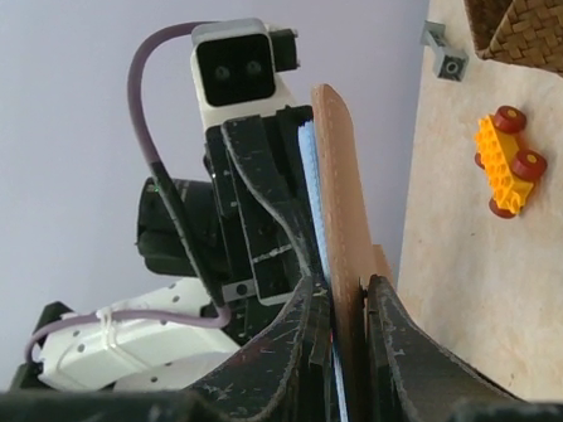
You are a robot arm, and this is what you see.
camera depth of the point at 40,72 - 33 in.
the point at 431,5 depth (from camera) - 32 in.
the point at 421,350 z-depth - 4 in.
farther one between the point at 423,13 and the point at 224,52 - The point at 423,13.
farther from viewpoint the point at 529,124 vs the point at 153,115 - The point at 153,115.
est. distance the point at 529,124 to the point at 431,5 - 16 in.
the point at 224,52 / the point at 153,115 distance - 22 in.
